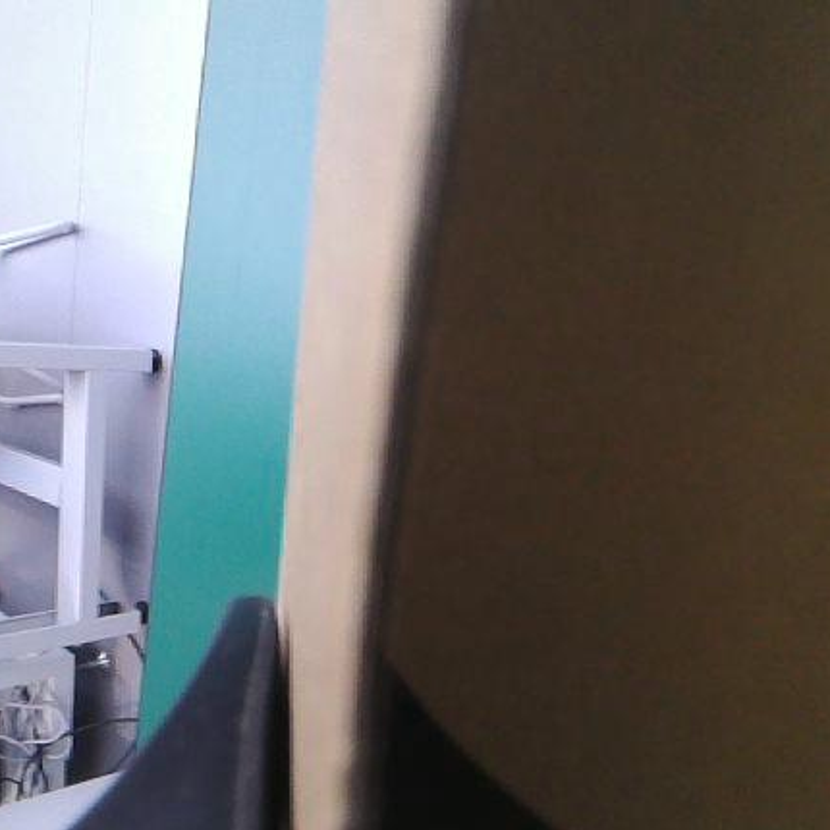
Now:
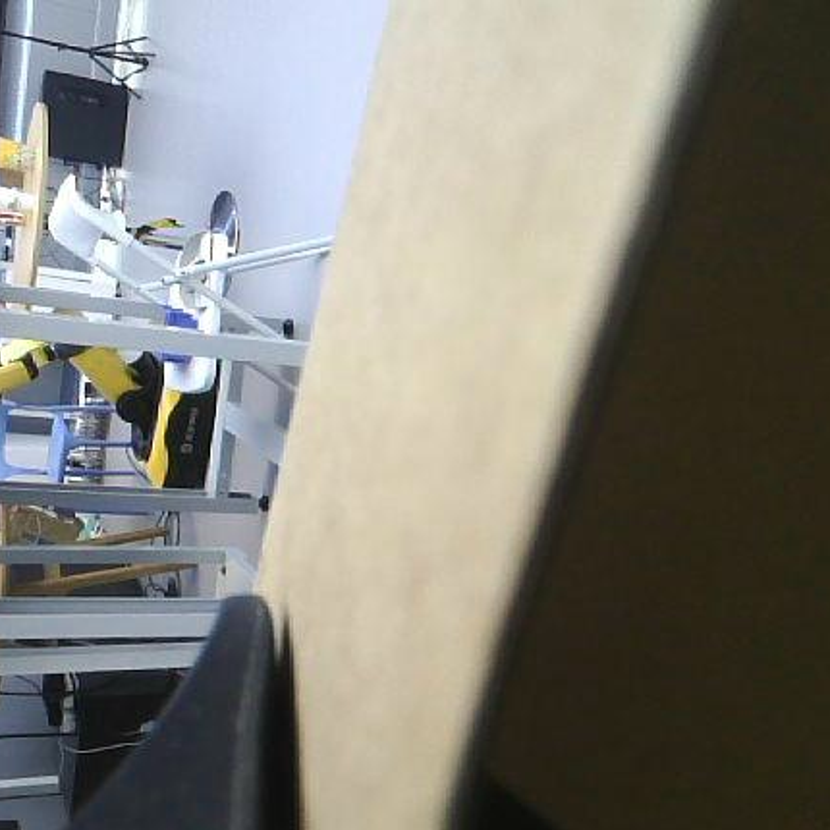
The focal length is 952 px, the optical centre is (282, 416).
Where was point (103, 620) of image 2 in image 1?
out of view
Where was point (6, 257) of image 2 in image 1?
out of view
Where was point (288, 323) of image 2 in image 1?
out of view
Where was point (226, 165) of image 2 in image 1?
out of view
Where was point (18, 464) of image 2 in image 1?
out of view
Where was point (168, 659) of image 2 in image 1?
out of view
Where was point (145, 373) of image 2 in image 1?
out of view
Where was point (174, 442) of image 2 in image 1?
out of view
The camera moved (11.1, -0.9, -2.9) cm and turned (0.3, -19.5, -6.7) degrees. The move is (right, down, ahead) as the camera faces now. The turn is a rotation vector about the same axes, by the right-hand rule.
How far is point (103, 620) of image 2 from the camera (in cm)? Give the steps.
In image 1: out of view, so can't triangulate
Estimated depth ≈ 211.8 cm
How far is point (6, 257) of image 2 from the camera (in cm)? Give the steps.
In image 1: out of view, so can't triangulate
Estimated depth ≈ 526.5 cm
